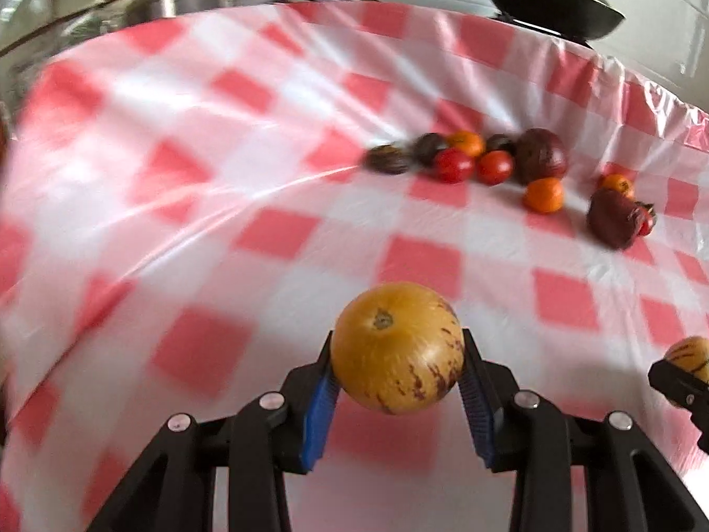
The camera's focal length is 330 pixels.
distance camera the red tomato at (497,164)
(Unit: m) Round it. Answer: 0.31 m
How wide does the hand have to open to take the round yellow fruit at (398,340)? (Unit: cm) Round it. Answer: 4 cm
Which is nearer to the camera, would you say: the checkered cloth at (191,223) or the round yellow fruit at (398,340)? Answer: The round yellow fruit
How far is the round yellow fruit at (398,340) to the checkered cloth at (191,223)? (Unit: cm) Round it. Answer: 21 cm
